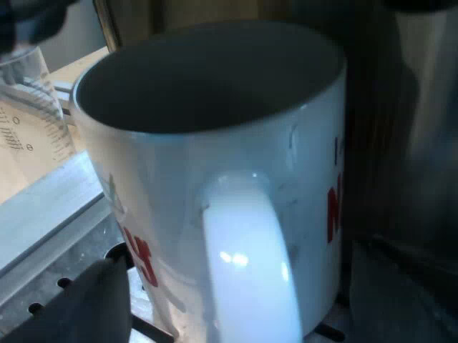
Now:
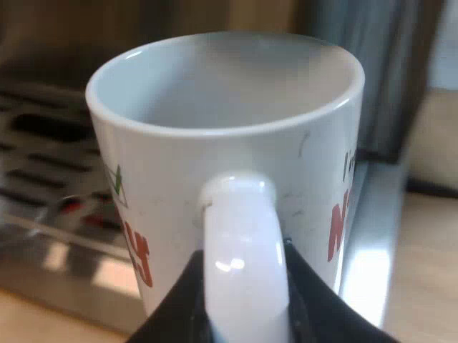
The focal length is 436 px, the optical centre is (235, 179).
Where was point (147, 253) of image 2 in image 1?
moved
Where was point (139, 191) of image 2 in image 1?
moved
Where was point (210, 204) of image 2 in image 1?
moved
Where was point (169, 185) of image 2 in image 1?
moved
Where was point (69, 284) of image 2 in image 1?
out of view
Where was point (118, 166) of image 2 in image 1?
moved
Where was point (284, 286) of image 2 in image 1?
moved
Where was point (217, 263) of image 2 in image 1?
moved
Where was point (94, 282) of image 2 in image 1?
out of view
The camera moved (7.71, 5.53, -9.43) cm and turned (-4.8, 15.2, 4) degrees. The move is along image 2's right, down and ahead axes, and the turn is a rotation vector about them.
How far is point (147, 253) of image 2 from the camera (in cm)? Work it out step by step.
In image 1: it moved, so can't triangulate
Depth by eye ≈ 12.7 cm
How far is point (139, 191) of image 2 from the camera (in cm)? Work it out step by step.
In image 1: it moved, so can't triangulate
Depth by eye ≈ 11.3 cm
